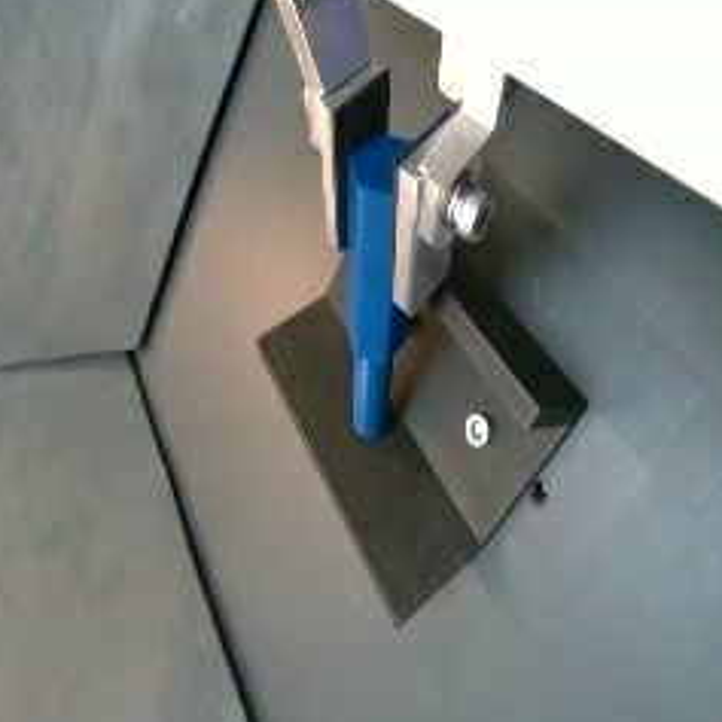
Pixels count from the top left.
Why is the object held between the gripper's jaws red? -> The object held between the jaws is blue, not red.
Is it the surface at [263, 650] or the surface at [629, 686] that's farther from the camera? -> surface at [263, 650]
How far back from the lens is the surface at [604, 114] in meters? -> 0.064
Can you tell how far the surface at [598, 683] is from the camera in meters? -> 0.165
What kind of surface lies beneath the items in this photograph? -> A flat, dark grey surface
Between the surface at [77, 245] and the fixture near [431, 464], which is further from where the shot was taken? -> surface at [77, 245]
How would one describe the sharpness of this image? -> Slightly soft and low in resolution
